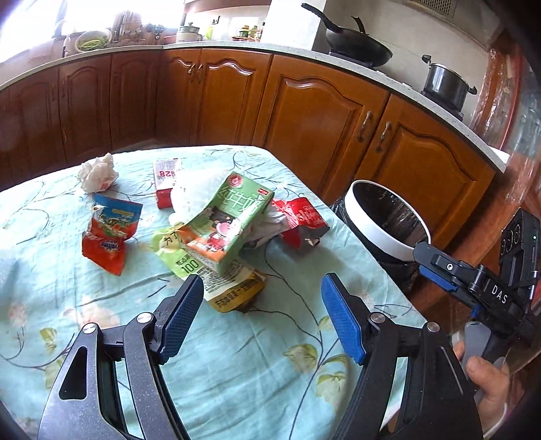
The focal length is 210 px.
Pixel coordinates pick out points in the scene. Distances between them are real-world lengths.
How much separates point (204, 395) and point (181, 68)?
1.312 metres

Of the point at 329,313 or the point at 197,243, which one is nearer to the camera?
the point at 329,313

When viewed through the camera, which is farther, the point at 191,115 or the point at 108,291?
the point at 191,115

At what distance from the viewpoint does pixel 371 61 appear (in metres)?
0.552

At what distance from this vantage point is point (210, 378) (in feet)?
0.402

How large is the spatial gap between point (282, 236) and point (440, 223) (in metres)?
0.631

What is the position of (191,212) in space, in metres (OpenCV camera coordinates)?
(-0.066, -0.009, 0.194)

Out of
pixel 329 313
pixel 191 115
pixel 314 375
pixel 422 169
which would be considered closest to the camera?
pixel 329 313

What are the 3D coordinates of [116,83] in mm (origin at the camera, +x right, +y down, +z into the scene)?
(-864, -830, 813)

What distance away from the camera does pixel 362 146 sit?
1.914 ft

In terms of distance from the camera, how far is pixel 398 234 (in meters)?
0.397

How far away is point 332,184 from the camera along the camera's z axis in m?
0.712

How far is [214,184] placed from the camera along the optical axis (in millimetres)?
208

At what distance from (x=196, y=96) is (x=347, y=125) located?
76.9cm

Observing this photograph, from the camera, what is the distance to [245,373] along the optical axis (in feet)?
0.433

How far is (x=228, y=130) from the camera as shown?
2.931 feet

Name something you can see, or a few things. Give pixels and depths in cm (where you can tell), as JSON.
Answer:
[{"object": "black liner", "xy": [385, 220], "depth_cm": 41.8}, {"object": "wok", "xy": [355, 47]}, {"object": "red foil wrapper", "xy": [298, 220], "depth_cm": 21.4}, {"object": "pot", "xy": [443, 85]}, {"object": "crumpled white tissue", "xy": [98, 173], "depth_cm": 21.4}, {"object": "green milk carton", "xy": [230, 217], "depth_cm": 16.7}]

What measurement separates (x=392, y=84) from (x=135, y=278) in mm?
712
